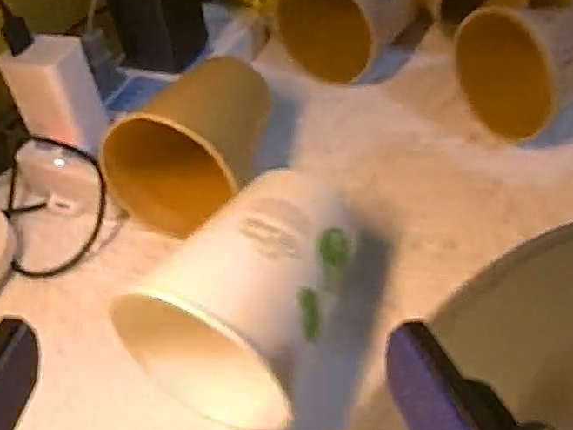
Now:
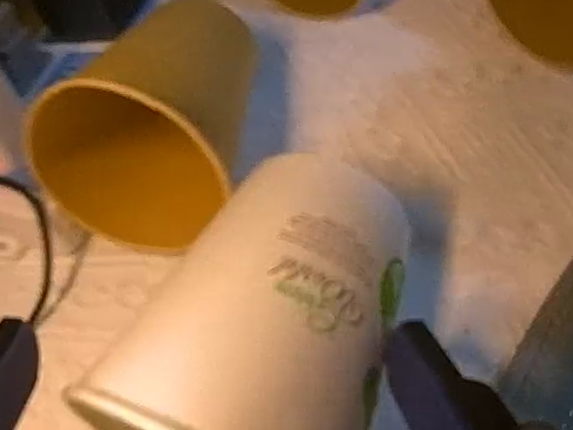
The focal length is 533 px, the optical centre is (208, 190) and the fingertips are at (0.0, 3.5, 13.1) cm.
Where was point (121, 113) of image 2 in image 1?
[171, 143]
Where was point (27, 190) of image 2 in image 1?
[97, 165]
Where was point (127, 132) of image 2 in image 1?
[173, 157]
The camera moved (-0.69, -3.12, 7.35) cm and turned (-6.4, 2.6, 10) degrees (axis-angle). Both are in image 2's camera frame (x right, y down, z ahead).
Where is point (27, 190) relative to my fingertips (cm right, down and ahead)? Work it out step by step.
Same point in image 1: (97, 165)
Lens distortion: small
Without the rotation = (97, 165) rotated by (6.4, -2.6, -10) degrees = (62, 127)
Disparity in y = 127 - 190 = -63 px
Pixels from centre = 127 - 190 = -63 px
Depth = (focal length * move down - pixels from centre * move ahead) / disparity = (533 * (-3.12) - (-63) * 7.35) / (-63) = (-1662.96 - (-463.05)) / (-63) = -1199.91 / (-63) = 19.0 cm
Right of the camera ≈ -6.7 cm
Down from the camera ≈ 0.0 cm
From the fingertips = (right, down, depth) - fingertips = (-6.7, 0.0, 19.0) - (0.0, 3.5, 13.1) = (-6.7, -3.5, 5.9) cm
Between the fingers? no
